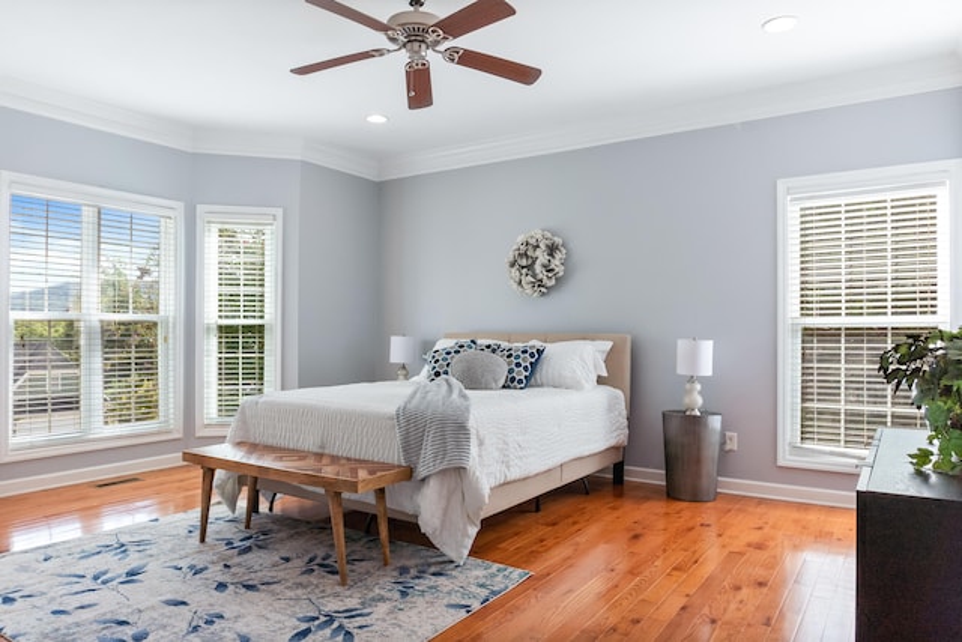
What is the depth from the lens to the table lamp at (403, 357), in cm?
564.1
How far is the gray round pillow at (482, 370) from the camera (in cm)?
431.2
